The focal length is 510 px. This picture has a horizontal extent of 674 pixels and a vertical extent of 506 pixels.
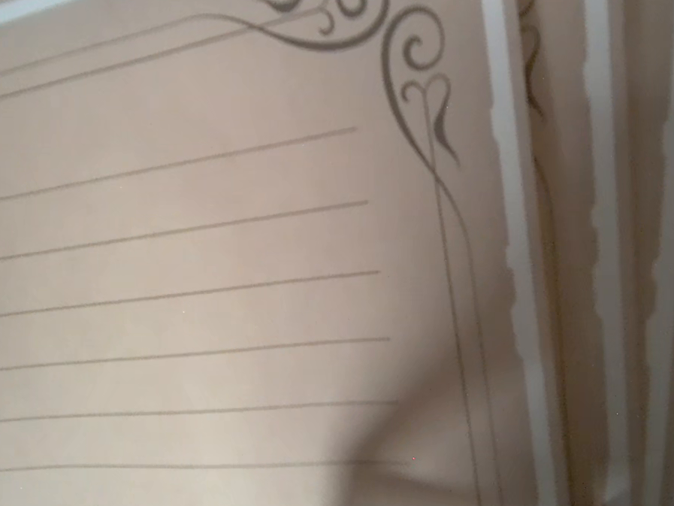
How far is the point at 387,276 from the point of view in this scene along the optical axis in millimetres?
89

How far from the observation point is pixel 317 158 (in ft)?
0.30

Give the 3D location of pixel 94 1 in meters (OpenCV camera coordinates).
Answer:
(-0.042, -0.042, 0.105)

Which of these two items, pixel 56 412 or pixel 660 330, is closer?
pixel 660 330

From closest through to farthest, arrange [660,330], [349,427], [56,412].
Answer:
1. [660,330]
2. [349,427]
3. [56,412]

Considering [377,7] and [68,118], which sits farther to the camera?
[68,118]

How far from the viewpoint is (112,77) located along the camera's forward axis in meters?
0.11

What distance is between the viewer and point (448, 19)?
79 millimetres

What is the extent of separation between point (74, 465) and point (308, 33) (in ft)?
0.34

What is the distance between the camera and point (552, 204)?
0.251 ft

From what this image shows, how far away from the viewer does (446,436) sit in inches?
3.47

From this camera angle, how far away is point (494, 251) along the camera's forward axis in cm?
8.1

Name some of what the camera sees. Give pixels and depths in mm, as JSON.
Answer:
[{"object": "top sheet", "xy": [170, 338], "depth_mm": 110}]

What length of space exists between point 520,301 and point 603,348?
0.61 inches

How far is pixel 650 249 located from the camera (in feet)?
0.23

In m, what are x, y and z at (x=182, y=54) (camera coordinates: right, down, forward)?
(-0.026, -0.033, 0.099)

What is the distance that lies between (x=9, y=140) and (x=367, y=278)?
79mm
